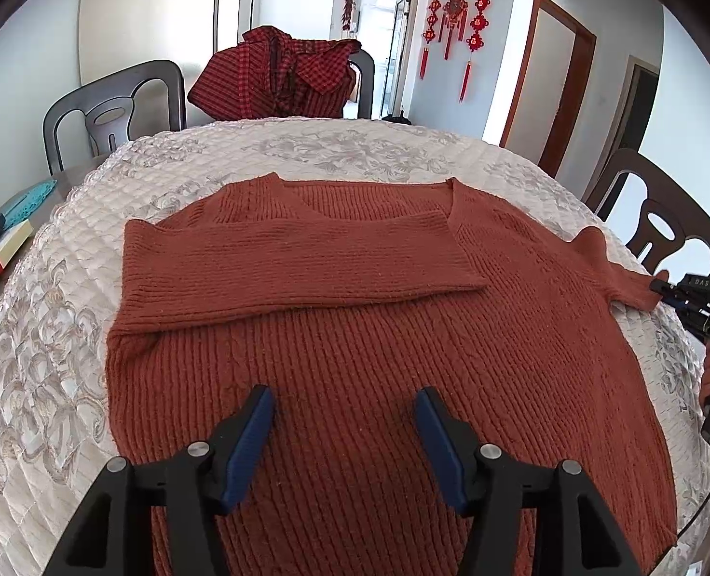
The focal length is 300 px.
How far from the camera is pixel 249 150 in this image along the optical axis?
1.080 feet

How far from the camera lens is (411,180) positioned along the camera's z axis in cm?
30.1

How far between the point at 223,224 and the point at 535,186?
0.44 metres

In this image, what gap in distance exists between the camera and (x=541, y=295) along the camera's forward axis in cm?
18.0

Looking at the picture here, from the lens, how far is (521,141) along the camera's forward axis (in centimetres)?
208.1

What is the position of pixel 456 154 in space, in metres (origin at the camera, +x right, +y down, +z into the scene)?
(0.158, -0.209, 0.410)

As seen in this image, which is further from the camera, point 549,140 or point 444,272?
point 549,140

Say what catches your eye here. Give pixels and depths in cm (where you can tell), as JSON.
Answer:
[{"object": "rust-orange knit sweater", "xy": [372, 330], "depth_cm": 14.0}, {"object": "quilted table cover", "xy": [39, 368]}, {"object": "red checked garment", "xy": [280, 74], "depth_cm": 55.8}]

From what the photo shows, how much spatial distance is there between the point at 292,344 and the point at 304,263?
1.97 inches

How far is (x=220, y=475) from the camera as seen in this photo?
0.06 m

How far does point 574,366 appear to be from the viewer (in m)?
0.14

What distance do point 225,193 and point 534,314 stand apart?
0.801ft

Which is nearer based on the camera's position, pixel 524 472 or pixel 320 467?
pixel 524 472

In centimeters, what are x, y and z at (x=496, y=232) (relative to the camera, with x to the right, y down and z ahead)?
(12.0, -4.9, 23.0)

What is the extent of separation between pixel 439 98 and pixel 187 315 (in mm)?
3012

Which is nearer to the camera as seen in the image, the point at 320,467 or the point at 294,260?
the point at 320,467

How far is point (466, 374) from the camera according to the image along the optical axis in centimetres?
12.9

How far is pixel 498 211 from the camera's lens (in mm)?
255
